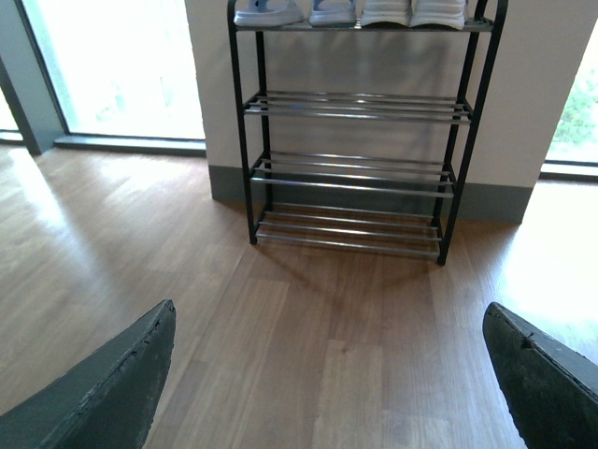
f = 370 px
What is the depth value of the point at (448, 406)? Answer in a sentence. That's 642mm.
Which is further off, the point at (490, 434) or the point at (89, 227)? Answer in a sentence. It would be the point at (89, 227).
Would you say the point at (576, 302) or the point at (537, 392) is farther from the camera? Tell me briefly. The point at (576, 302), I'd say.
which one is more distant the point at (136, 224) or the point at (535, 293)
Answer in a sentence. The point at (136, 224) is farther.
